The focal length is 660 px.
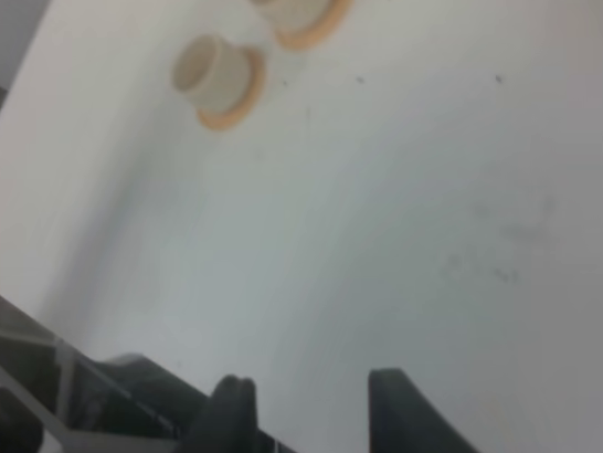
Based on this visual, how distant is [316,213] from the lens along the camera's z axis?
0.436m

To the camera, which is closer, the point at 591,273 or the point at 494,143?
the point at 591,273

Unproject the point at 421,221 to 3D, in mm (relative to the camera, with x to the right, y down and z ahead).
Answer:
(68, -3, 382)

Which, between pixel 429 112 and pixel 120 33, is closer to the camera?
pixel 429 112

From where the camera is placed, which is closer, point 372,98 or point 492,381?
point 492,381

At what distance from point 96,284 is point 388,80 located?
0.296m

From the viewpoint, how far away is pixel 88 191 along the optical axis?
625mm

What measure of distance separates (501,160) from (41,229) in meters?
0.467

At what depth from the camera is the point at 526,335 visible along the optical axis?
12.64 inches

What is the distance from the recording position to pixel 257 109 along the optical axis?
0.515 m

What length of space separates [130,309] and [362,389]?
8.95 inches

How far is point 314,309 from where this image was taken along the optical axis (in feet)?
1.331

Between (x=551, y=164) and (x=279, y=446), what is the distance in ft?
0.711

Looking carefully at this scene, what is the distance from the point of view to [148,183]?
56.8 centimetres

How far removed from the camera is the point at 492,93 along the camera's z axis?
1.275ft

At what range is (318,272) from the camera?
41.5 centimetres

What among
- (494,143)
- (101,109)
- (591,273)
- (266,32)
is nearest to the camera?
(591,273)

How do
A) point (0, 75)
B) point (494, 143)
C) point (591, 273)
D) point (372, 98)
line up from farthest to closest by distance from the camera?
point (0, 75) → point (372, 98) → point (494, 143) → point (591, 273)

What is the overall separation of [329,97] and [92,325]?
266 mm

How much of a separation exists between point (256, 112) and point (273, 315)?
6.75 inches

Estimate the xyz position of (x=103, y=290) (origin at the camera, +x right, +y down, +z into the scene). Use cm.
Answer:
(-16.5, 5.3, 55.0)

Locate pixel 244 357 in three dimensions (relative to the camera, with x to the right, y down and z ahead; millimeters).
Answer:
(-36, 84, 425)

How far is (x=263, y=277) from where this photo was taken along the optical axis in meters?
0.442
